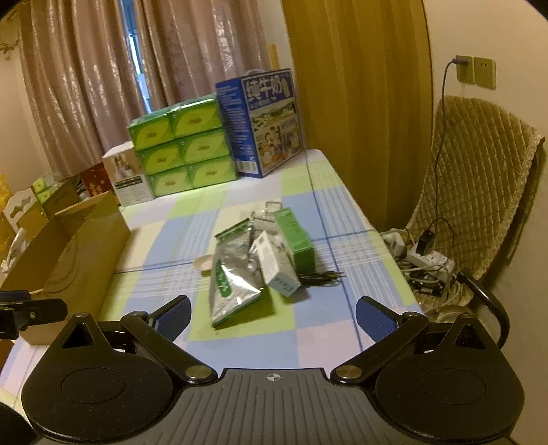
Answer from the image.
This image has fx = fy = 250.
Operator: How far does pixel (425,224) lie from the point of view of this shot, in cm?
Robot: 81.5 centimetres
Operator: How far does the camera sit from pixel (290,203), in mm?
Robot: 546 millimetres
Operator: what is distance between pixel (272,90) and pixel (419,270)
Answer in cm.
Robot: 64.7 centimetres
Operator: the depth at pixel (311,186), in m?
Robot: 0.592 metres
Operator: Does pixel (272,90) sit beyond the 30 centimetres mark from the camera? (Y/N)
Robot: Y
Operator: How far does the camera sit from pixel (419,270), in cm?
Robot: 64.2 centimetres
